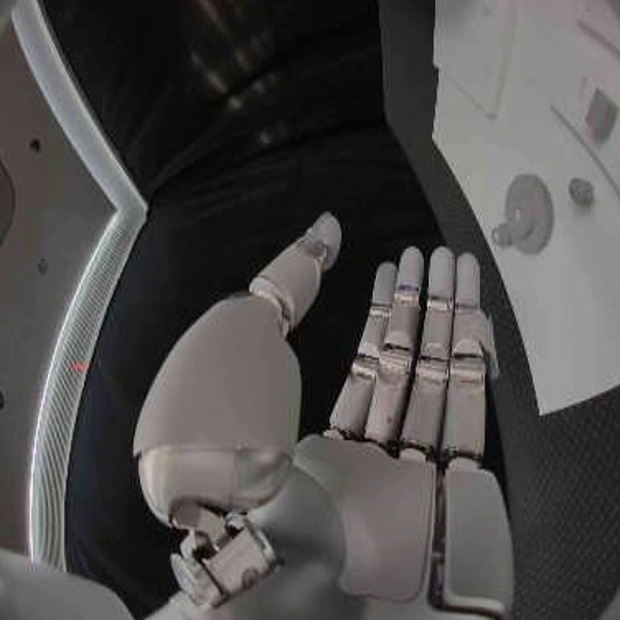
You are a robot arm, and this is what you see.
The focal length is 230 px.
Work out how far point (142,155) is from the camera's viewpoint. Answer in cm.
Around 125.8 centimeters.
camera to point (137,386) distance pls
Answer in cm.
Around 90.8 centimeters.
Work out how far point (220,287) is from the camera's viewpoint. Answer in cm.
Around 97.0 centimeters.
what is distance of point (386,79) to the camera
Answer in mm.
Around 494 millimeters.
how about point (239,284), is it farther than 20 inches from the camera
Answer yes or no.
Yes.
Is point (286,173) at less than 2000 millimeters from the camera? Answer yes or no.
Yes.
